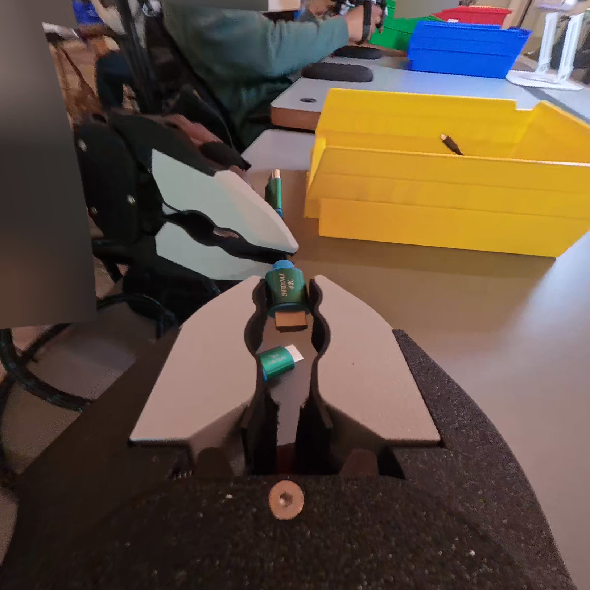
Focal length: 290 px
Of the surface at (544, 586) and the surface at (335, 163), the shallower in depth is the surface at (544, 586).
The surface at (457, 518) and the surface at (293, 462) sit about one hundred forty-four millimetres from each other.
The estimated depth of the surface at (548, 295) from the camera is two hundred eighty-six millimetres.
